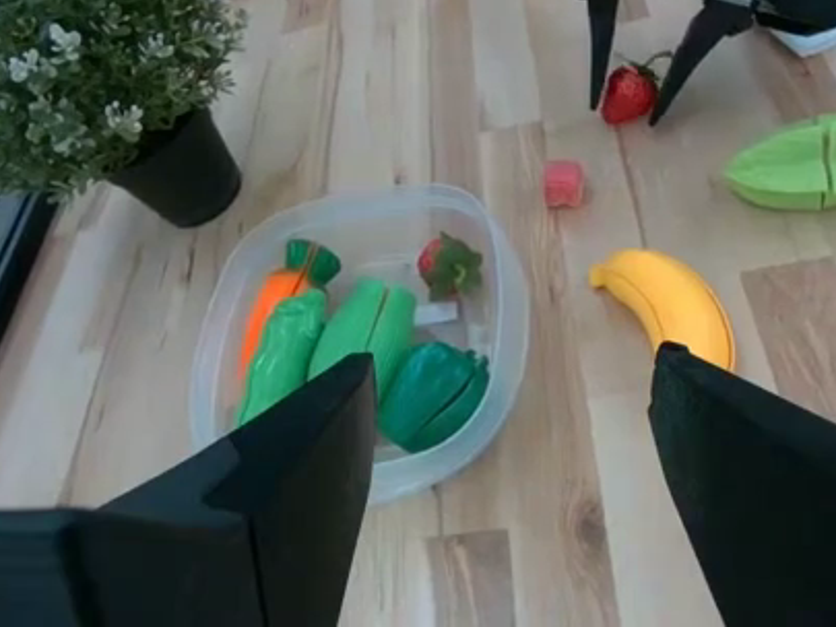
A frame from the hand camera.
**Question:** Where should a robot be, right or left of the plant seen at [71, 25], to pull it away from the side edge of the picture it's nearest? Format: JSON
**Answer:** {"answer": "right"}

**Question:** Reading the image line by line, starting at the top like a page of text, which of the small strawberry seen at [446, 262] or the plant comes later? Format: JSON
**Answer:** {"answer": "the small strawberry"}

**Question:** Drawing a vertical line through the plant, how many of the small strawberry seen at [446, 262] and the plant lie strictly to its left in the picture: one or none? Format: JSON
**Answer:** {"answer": "none"}

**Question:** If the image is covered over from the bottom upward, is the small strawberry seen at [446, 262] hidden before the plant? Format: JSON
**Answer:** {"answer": "yes"}

